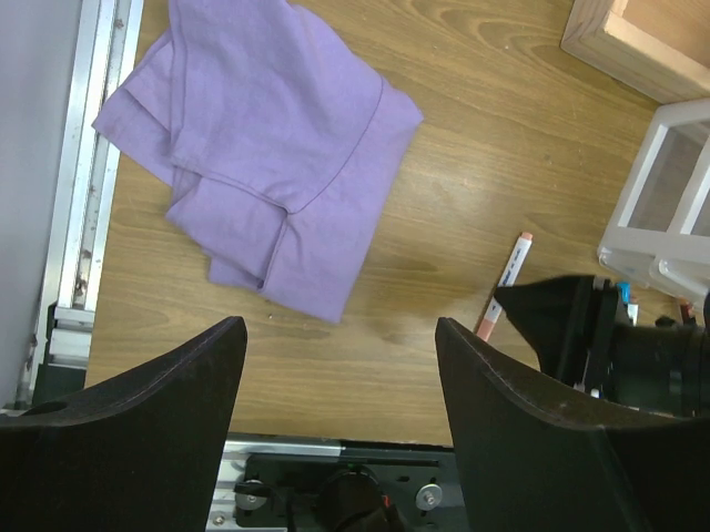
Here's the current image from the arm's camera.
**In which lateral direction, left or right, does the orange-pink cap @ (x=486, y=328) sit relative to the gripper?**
Right.

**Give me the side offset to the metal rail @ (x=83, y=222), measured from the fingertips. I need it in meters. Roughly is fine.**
Left by 0.21 meters.

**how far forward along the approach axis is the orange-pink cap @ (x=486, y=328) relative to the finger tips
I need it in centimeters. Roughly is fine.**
15 centimeters.

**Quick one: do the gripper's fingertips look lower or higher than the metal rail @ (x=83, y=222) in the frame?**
Lower.

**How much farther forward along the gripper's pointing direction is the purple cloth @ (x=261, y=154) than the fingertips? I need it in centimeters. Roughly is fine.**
19 centimeters.

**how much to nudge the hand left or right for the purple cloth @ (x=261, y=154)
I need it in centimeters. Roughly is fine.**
Left by 6 centimeters.

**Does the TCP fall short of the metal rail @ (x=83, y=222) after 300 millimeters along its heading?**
No.

